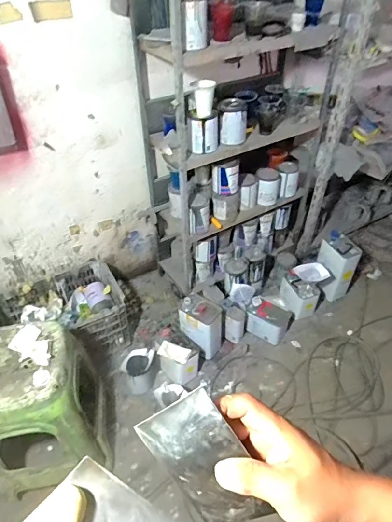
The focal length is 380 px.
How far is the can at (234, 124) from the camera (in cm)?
136.8
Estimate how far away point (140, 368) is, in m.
1.439
